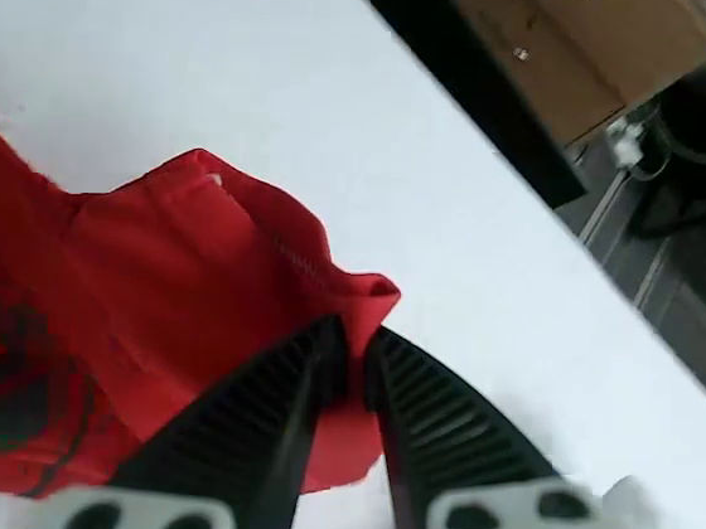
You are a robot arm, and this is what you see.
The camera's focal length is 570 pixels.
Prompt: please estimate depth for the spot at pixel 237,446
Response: About 93 millimetres

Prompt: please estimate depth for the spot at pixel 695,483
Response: About 423 millimetres

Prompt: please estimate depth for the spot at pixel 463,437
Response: About 94 millimetres

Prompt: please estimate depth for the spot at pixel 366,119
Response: About 401 millimetres

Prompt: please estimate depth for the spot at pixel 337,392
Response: About 136 millimetres

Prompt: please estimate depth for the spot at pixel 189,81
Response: About 355 millimetres

